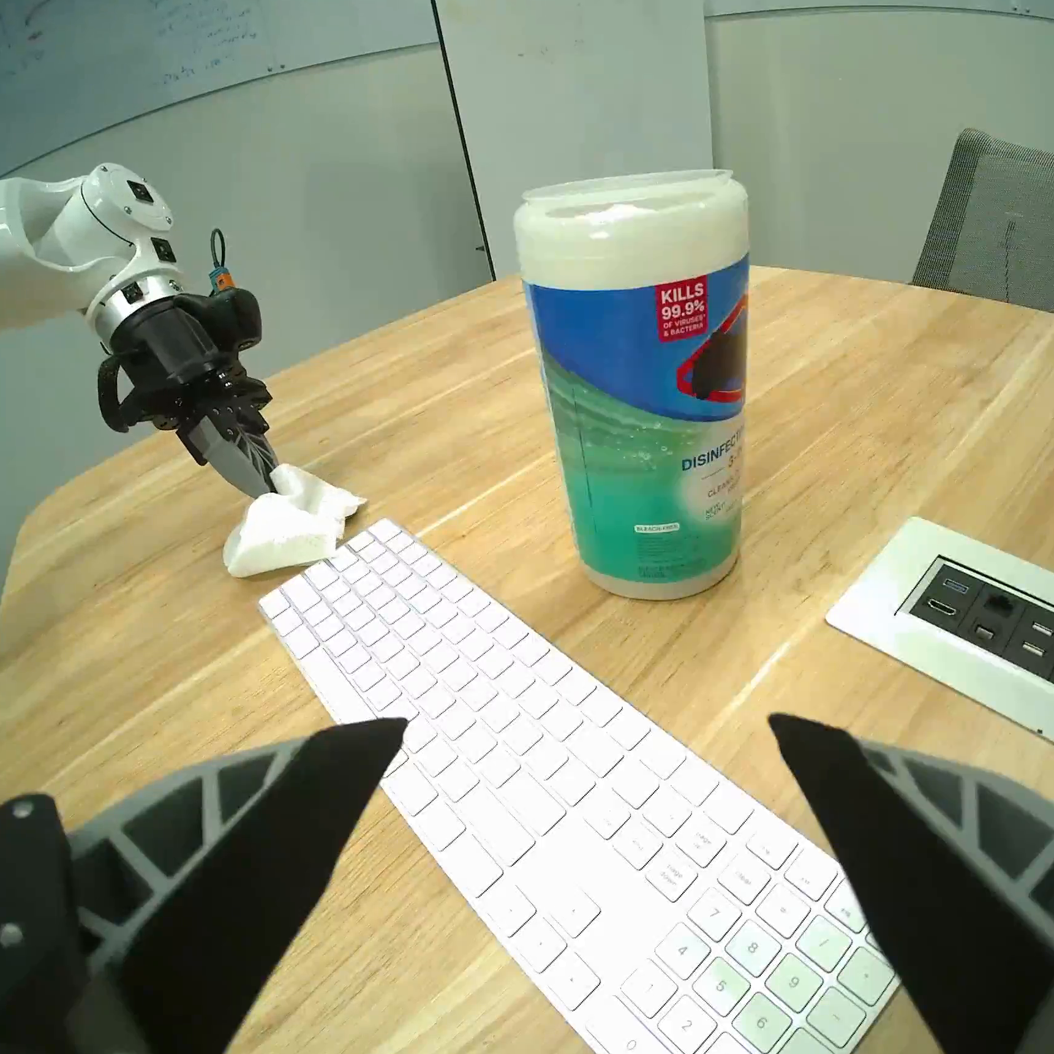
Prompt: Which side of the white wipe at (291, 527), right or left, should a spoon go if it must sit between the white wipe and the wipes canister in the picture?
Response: right

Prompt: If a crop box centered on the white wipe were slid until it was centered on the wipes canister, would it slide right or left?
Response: right

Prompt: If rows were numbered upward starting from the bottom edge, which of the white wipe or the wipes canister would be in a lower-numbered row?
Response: the white wipe

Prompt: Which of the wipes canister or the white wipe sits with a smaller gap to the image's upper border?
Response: the wipes canister

